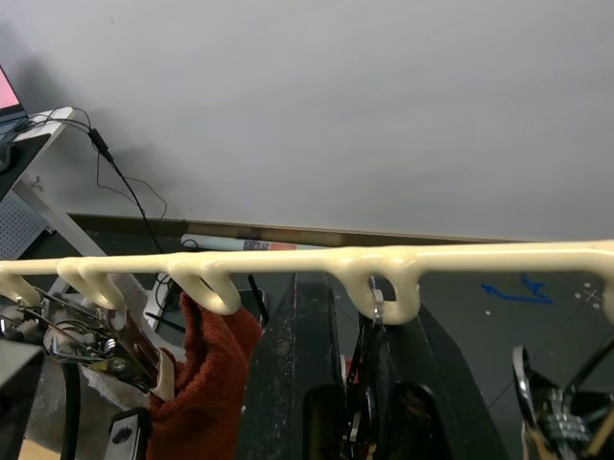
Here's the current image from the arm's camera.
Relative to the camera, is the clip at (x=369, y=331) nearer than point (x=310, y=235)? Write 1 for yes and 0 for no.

1

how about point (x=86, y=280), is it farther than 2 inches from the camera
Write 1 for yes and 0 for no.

1

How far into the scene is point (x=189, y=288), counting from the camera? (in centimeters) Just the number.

7.9

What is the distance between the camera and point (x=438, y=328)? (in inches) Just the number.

2.8

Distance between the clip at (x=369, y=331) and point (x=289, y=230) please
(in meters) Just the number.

1.132

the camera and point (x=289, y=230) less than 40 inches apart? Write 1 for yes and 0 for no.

0

